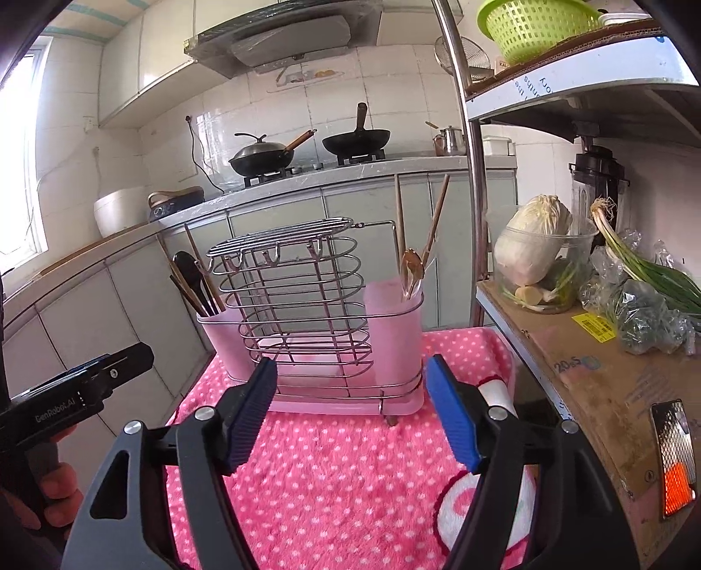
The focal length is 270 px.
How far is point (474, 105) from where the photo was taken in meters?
0.371

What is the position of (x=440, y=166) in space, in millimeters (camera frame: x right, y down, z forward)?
(320, -444, 868)

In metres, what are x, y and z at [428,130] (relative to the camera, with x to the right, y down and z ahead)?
(0.429, -0.886, 1.283)

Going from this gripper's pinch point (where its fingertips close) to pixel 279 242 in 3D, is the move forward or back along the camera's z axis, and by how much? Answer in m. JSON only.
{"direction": "forward", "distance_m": 0.099}

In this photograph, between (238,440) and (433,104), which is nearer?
(238,440)

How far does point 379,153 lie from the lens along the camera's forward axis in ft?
3.472

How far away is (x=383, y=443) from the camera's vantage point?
281 millimetres

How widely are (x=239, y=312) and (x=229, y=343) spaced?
0.137 feet

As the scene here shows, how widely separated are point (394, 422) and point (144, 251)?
3.714ft

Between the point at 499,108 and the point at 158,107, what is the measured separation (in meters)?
1.861

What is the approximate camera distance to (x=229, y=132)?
1291mm

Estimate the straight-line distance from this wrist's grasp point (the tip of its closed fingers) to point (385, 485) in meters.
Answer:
0.198

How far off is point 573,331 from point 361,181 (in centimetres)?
81.1

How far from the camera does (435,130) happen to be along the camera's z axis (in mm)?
1279

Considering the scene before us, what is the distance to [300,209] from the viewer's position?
0.959 meters

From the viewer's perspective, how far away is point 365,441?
0.946 feet

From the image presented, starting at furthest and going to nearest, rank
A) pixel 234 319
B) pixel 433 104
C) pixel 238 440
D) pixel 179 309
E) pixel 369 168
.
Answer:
pixel 433 104 > pixel 179 309 > pixel 369 168 > pixel 234 319 > pixel 238 440

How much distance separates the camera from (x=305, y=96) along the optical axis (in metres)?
1.218

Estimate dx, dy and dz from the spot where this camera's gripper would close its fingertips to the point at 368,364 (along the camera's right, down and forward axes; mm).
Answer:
(21, 64, 226)

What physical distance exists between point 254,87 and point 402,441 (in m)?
1.747

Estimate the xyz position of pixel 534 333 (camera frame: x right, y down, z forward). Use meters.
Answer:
(0.289, 0.070, 0.353)

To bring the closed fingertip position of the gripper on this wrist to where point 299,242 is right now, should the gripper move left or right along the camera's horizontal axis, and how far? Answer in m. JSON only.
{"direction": "left", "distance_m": 0.046}

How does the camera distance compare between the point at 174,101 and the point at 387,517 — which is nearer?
the point at 387,517

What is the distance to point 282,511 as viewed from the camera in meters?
0.207

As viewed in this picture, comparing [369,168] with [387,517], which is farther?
[369,168]

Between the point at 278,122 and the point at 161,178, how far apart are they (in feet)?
2.953

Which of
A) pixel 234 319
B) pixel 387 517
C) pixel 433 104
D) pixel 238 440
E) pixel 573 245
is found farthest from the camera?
pixel 433 104
